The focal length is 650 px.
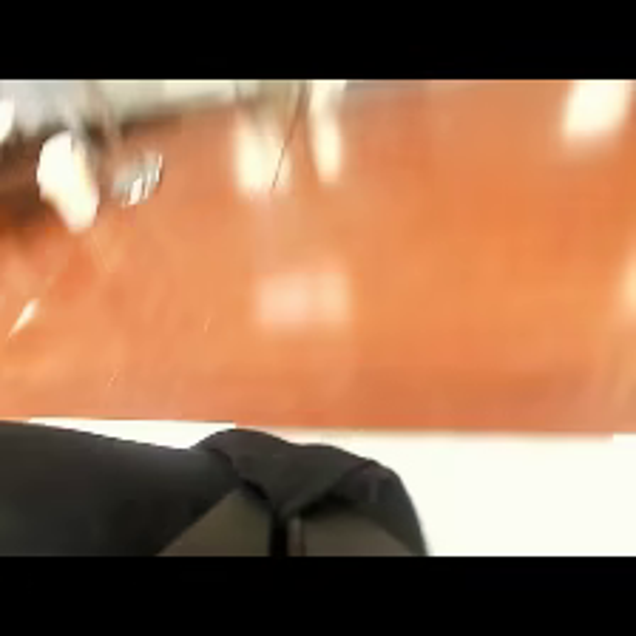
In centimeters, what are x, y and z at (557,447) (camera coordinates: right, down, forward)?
(31.0, 10.3, 71.8)

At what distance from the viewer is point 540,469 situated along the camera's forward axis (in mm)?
702

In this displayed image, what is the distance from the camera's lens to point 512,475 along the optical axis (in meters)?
0.705

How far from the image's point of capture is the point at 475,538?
67.1 cm

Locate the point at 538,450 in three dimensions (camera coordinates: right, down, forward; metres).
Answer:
(0.289, 0.107, 0.720)

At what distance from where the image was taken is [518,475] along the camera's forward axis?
704mm

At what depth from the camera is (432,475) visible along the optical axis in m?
0.724

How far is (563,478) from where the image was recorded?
690mm

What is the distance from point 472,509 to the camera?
689mm

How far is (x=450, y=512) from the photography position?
69.4cm

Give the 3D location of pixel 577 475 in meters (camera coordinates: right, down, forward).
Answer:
(0.319, 0.129, 0.689)

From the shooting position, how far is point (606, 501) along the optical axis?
663mm
